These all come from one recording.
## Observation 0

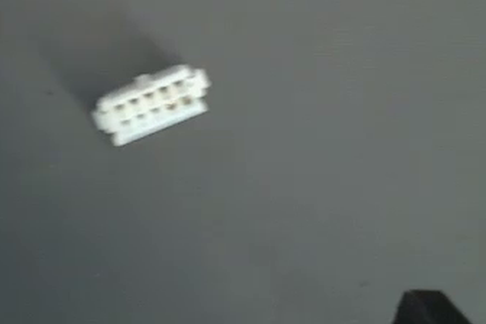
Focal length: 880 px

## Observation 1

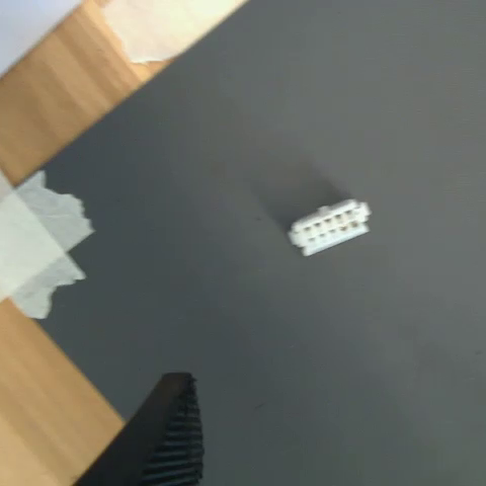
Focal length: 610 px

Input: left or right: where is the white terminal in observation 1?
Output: right
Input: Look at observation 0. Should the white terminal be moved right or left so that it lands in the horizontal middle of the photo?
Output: right
